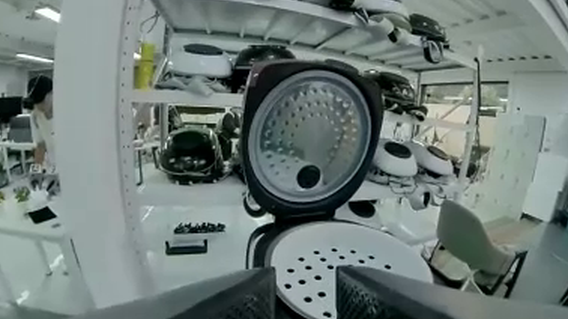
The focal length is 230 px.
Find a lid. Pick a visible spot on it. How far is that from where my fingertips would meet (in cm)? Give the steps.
Where the fingertips would meet: pixel (318, 264), depth ≈ 11.0 cm
Lid: pixel (311, 116), depth ≈ 38.0 cm
Ahead = object depth − fingertip depth = 38.0 − 11.0 = 27.0 cm
Right of the fingertips ≈ 0.8 cm
Down from the fingertips ≈ -12.8 cm
Straight-line distance = √(ahead² + right² + down²) = √(27.0² + 0.8² + (-12.8)²) = 29.9 cm
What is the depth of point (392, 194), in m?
1.263
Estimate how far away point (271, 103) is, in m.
0.336
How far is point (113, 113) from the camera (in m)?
0.728
